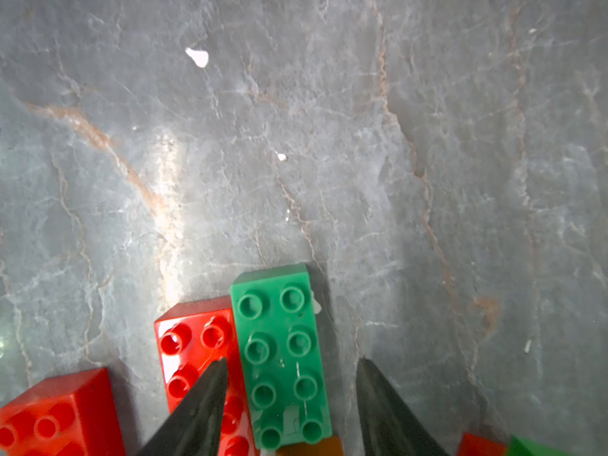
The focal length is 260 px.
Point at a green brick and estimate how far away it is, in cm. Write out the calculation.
Position in the image: (270, 295)
Edges: (241, 363), (320, 351)
Size in pixels = sqrt((320 - 241)^2 + (363 - 351)^2) = 80 px
Real size: about 3.1 cm
Depth = focal length * real size / size in pixels = 260 * 3.1 / 80 = 10.1 cm
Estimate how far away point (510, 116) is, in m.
0.118
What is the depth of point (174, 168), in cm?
11.7
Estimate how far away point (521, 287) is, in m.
0.121
